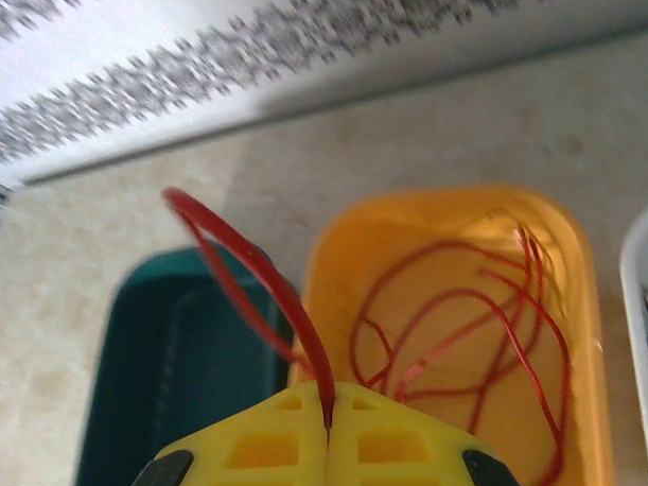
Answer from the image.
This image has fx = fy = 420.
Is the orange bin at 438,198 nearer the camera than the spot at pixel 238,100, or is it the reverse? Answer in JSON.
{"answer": "orange bin at 438,198"}

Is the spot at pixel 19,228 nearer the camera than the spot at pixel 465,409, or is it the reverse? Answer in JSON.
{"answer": "spot at pixel 465,409"}

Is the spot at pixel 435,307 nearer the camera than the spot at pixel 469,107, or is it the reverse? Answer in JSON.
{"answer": "spot at pixel 435,307"}

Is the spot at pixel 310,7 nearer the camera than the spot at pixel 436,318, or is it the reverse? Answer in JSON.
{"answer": "spot at pixel 436,318"}

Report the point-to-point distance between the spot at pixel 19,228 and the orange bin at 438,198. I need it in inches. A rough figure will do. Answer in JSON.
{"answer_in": 23}

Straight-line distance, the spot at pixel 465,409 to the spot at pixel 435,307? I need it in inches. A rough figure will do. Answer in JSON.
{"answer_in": 3}

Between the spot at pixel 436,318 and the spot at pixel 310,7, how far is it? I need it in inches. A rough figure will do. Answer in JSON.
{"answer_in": 10}

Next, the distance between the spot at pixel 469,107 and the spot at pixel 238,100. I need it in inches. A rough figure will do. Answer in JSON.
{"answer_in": 9}

